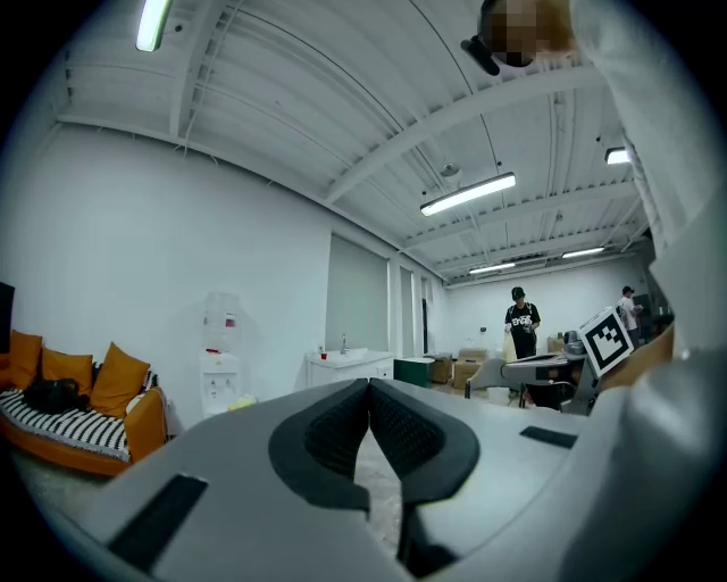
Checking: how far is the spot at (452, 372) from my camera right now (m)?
3.483 metres.
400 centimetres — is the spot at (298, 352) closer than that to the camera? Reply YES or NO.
YES.
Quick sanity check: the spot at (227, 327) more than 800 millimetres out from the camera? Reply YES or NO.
YES.
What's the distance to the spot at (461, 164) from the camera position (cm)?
155.3 centimetres.
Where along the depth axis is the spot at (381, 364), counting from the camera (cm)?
195.7 centimetres.
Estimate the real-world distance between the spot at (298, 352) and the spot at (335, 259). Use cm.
135.6 centimetres.
